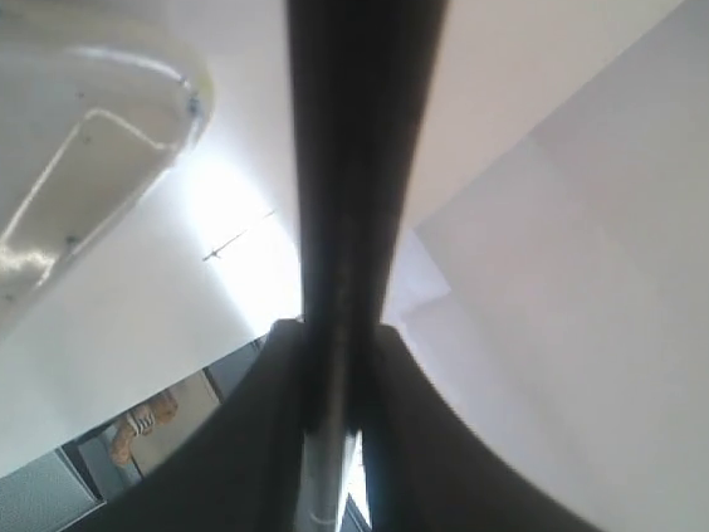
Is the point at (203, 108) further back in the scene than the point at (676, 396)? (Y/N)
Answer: N
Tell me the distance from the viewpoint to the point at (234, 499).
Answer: 6.7 centimeters
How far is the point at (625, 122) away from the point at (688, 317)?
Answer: 15.6 centimeters
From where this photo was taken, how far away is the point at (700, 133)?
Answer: 43.0 centimeters
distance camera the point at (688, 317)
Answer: 48.4 centimeters
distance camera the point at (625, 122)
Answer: 46.3 centimeters
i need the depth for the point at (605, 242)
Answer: 50.9 centimeters
